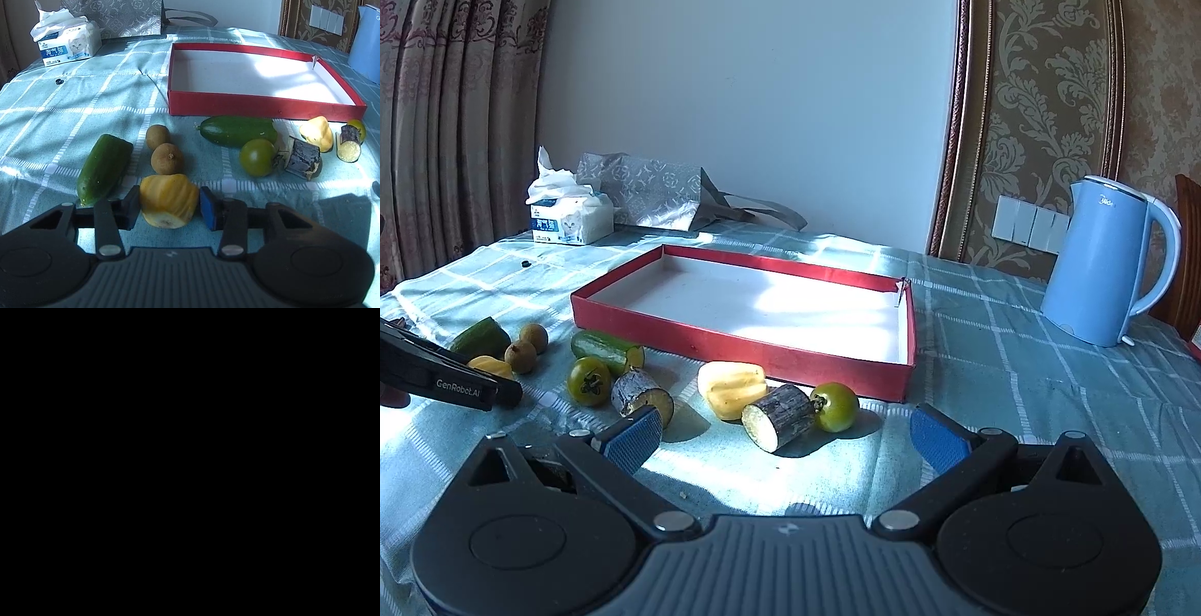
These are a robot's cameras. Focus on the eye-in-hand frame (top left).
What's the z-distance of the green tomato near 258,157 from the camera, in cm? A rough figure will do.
Roughly 17 cm.
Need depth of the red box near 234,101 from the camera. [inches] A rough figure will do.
Roughly 9 in.
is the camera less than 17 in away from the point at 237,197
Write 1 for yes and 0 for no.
1
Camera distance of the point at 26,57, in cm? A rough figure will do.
Roughly 75 cm.
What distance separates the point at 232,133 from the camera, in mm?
Roughly 198 mm.
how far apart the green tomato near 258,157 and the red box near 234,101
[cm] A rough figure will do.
Roughly 8 cm.
